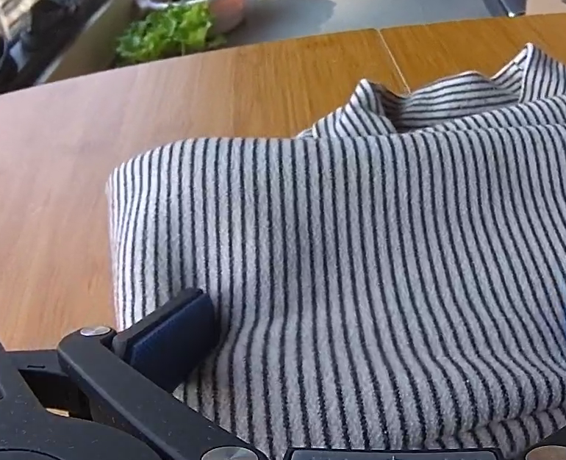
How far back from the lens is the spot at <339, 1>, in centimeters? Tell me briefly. The spot at <339, 1> appears at a camera distance of 159.8 cm.
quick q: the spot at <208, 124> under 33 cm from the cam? yes
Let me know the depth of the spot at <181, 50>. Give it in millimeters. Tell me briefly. The estimated depth of the spot at <181, 50> from the camera is 1243 mm.
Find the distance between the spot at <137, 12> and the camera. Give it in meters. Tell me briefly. The spot at <137, 12> lies at roughly 1.440 m from the camera.
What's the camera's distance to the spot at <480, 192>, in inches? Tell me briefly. The camera is separated from the spot at <480, 192> by 6.3 in.
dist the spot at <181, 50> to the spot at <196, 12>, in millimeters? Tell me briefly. Going straight from the spot at <181, 50> to the spot at <196, 12> covers 140 mm.
